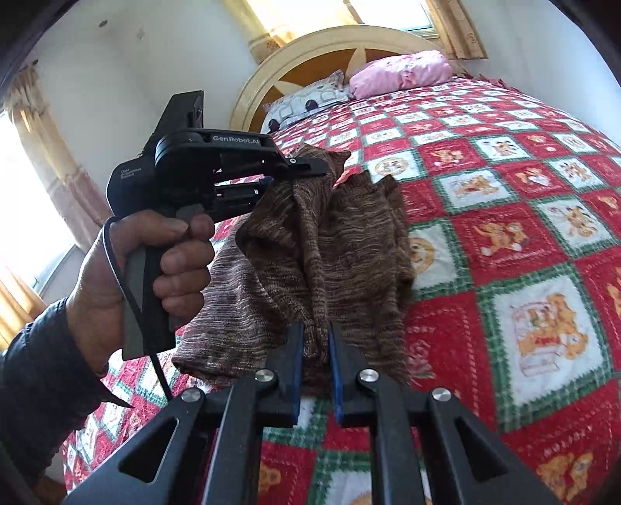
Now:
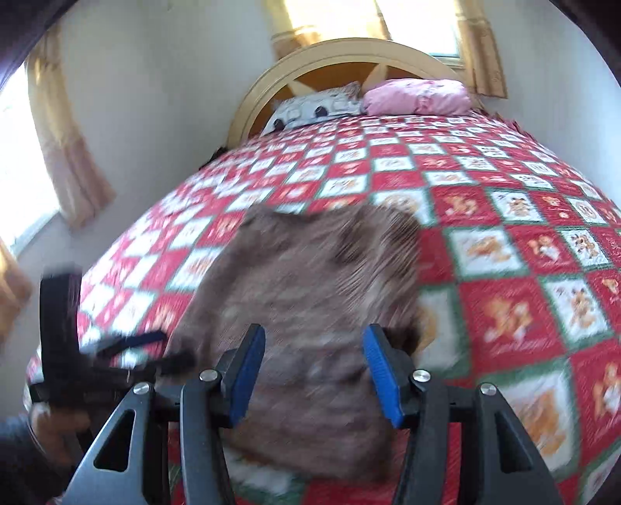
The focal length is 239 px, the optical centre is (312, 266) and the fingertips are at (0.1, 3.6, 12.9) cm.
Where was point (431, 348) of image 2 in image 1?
[430, 269]
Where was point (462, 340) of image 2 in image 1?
[460, 259]
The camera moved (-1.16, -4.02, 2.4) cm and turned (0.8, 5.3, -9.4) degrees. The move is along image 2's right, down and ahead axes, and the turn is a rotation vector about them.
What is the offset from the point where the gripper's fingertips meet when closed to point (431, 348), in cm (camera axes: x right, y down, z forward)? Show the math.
In image 1: (430, 269)
Lens distortion: too large to triangulate
Estimated depth ≈ 14.9 cm
Right of the camera ≈ 8.5 cm
Down from the camera ≈ 5.8 cm
Offset = (right, down, depth) - fingertips = (8.5, 5.8, 14.9) - (0.1, 3.6, 12.9) = (8.4, 2.2, 2.0) cm
Between the fingers? no
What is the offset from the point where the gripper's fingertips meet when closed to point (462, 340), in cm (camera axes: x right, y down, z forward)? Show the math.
In image 1: (460, 259)
Lens distortion: too large to triangulate
Estimated depth ≈ 14.4 cm
Right of the camera ≈ 11.0 cm
Down from the camera ≈ 5.4 cm
Offset = (right, down, depth) - fingertips = (11.0, 5.4, 14.4) - (0.1, 3.6, 12.9) = (10.9, 1.8, 1.5) cm
Between the fingers? no
